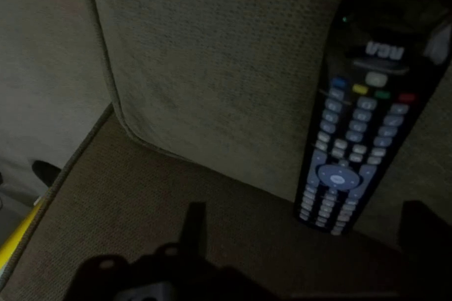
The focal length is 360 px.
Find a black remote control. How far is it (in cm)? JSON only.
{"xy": [394, 31], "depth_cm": 13.8}
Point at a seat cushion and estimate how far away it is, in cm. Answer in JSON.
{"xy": [127, 188], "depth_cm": 38.3}
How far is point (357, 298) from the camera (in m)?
0.10
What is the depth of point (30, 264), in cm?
36.7
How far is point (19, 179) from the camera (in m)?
2.42
